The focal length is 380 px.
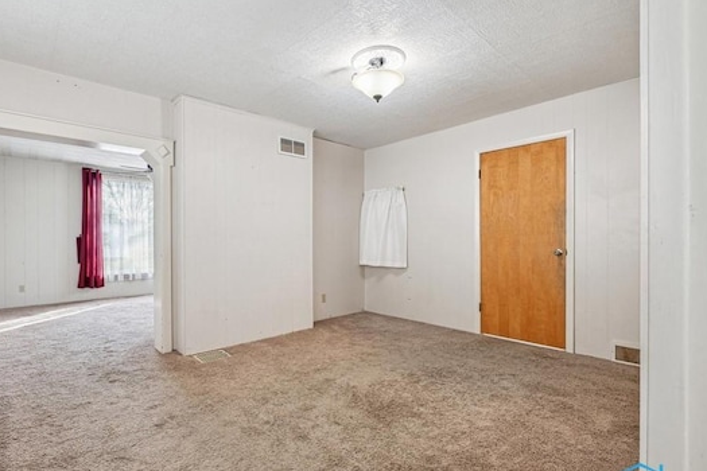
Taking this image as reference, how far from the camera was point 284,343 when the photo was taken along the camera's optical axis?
3.85 m

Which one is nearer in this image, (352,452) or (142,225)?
(352,452)

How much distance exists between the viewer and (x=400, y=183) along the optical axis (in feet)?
17.0

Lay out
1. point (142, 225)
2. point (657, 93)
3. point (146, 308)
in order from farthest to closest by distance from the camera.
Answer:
point (142, 225) → point (146, 308) → point (657, 93)

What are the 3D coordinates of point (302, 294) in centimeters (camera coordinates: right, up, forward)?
(-62, -70, 444)

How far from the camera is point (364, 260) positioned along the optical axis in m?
5.48

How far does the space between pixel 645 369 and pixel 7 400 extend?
3.42m

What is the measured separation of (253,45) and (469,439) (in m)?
2.80

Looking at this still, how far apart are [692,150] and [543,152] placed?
347 centimetres

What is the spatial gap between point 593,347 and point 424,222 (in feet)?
7.15

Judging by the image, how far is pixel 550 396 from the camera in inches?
106

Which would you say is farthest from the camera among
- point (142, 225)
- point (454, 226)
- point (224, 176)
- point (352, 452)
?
point (142, 225)

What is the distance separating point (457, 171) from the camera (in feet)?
15.0

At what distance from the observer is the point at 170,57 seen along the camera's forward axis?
268cm

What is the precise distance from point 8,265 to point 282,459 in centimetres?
624

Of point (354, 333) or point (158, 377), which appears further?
point (354, 333)

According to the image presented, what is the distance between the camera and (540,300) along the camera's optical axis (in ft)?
12.9

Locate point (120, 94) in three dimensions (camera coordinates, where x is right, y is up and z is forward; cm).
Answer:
(-209, 126, 324)

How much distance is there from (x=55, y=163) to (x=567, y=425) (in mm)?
7617

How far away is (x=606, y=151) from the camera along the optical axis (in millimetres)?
3540

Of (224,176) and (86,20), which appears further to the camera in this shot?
(224,176)

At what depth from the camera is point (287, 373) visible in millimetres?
3000

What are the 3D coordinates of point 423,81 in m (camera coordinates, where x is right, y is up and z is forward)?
(0.57, 1.29, 3.23)
